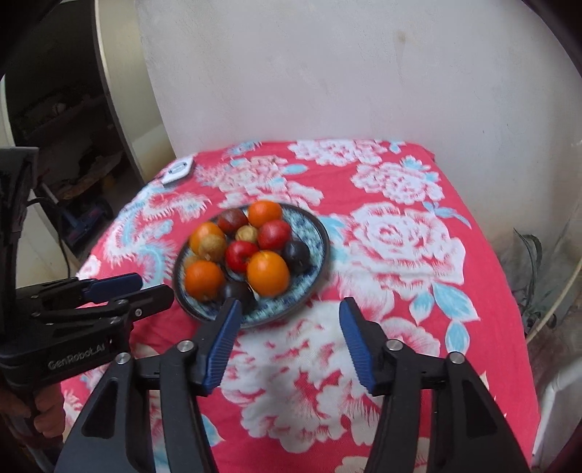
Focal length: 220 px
the blue patterned plate at x=315, y=233 range from camera: 207 millimeters
distant one of point x=145, y=158, point x=337, y=56: point x=145, y=158
point x=252, y=80 camera range: 338 millimeters
